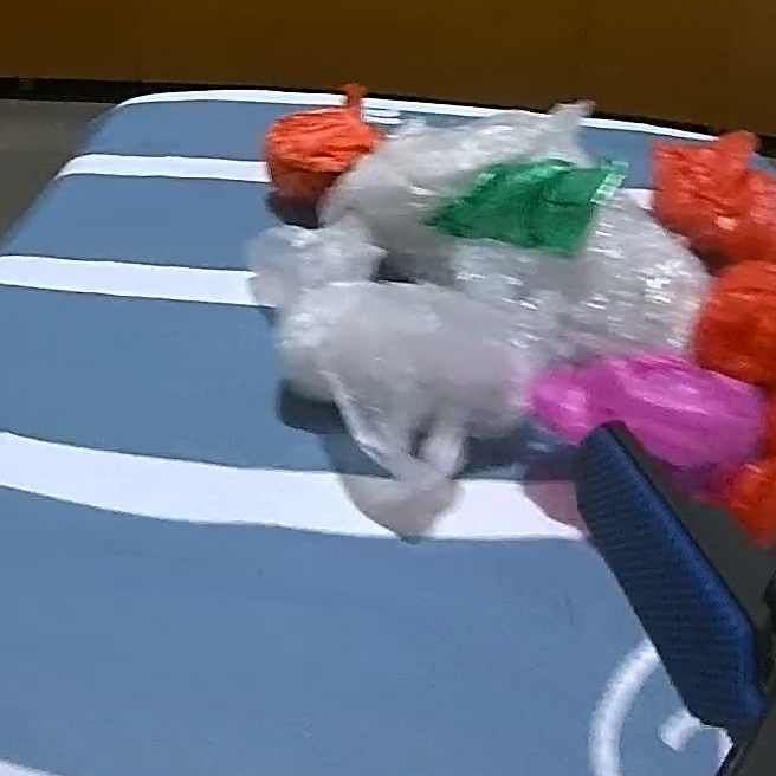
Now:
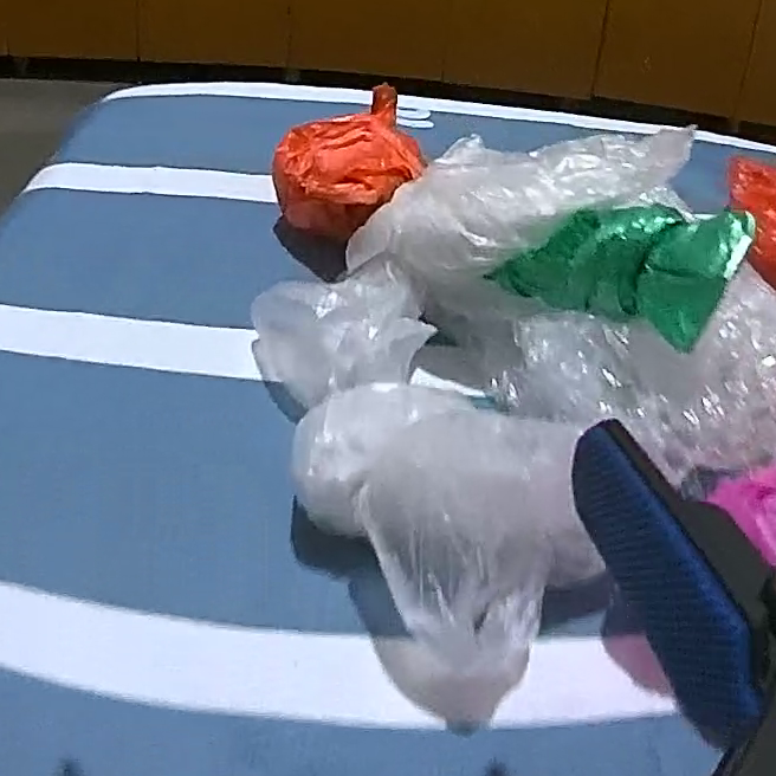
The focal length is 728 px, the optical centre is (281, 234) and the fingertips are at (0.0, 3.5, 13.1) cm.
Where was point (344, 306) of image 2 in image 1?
[316, 240]
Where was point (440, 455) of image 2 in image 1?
[378, 319]
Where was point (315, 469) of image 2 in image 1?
[290, 340]
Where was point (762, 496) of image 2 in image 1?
[641, 372]
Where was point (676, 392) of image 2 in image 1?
[570, 295]
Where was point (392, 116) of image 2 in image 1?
[360, 109]
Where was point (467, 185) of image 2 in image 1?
[409, 150]
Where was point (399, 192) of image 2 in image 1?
[360, 161]
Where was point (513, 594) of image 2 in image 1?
[443, 432]
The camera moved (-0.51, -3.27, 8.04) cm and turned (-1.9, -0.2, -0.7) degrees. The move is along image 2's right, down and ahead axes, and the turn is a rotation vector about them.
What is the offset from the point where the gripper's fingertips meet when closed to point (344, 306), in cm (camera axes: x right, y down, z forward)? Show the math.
Match in image 1: (316, 240)
Lens distortion: small
Corrected for the turn = (316, 240) rotated by (1.9, 0.2, 0.7) degrees = (319, 216)
Shift in y = 216 - 306 = -90 px
Pixels from centre = 216 - 234 = -18 px
Depth = (focal length × move down - pixels from centre × move ahead) / shift = (728 × (-3.27) - (-18) × 8.04) / (-90) = (-2380.56 - (-144.72)) / (-90) = -2235.84 / (-90) = 24.8 cm
Right of the camera = (x - centre x) × depth / focal length = (344 - 281) × 24.8 / 728 = 2.1 cm
Down from the camera = (y - centre y) × depth / focal length = (306 - 234) × 24.8 / 728 = 2.5 cm
From the fingertips = (right, down, depth) - fingertips = (2.1, 2.5, 24.8) - (0.0, 3.5, 13.1) = (2.1, -1.0, 11.7) cm
Between the fingers? no
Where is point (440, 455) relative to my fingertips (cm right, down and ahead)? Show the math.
Match in image 1: (378, 319)
Lens distortion: small
Corrected for the turn = (378, 319) rotated by (1.9, 0.2, 0.7) degrees = (379, 296)
Shift in y = 296 - 455 = -159 px
Pixels from centre = 296 - 234 = 62 px
Depth = (focal length × move down - pixels from centre × move ahead) / shift = (728 × (-3.27) - 62 × 8.04) / (-159) = (-2380.56 - 498.48) / (-159) = -2879.04 / (-159) = 18.1 cm
Right of the camera ≈ 4.2 cm
Down from the camera ≈ 5.8 cm
From the fingertips = (right, down, depth) - fingertips = (4.2, 5.8, 18.1) - (0.0, 3.5, 13.1) = (4.2, 2.3, 5.0) cm
Between the fingers? no
